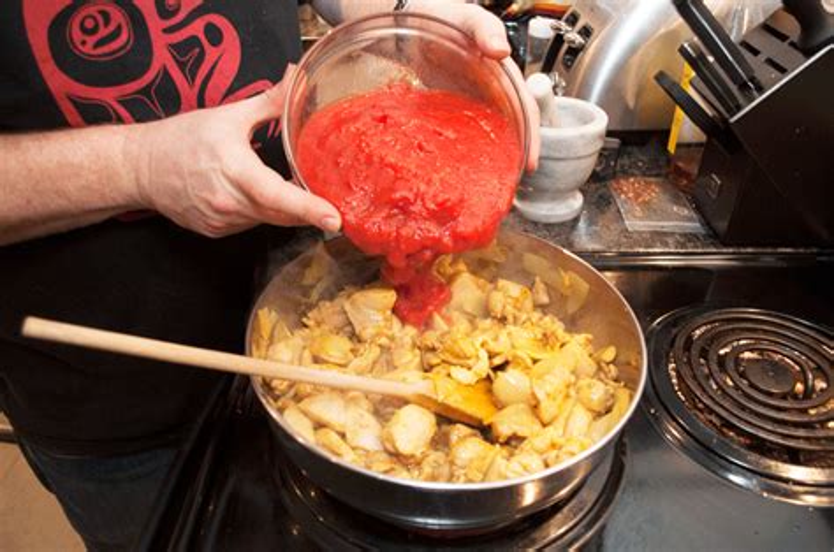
> Let me know the depth of the mortar and pestle. Report lengths in millimeters.
Approximately 916 mm
> Compute the depth of the glass mixing bowl at (398, 64) in camera coordinates. Report lengths in millimeters.
Approximately 749 mm
> Estimate how far from the lens the cooked food in pan is. Report lengths in millimeters.
Approximately 726 mm
> How far is the mortar and pestle at (560, 155) from the glass mixing bowl at (398, 64) in millimeters?
Approximately 224 mm
